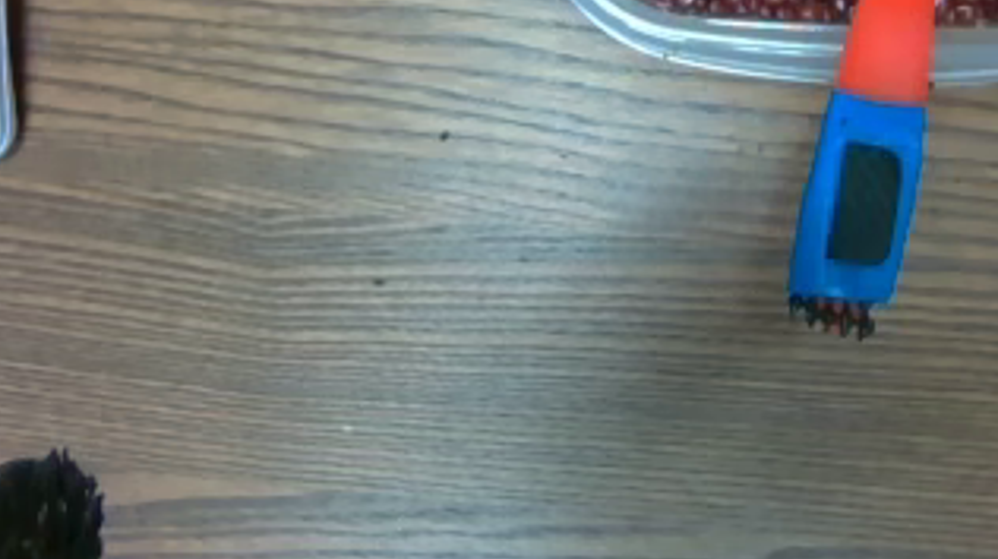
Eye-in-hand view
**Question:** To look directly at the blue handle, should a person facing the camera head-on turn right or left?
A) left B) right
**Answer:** A

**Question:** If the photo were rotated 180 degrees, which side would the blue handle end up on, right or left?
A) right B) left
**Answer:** B

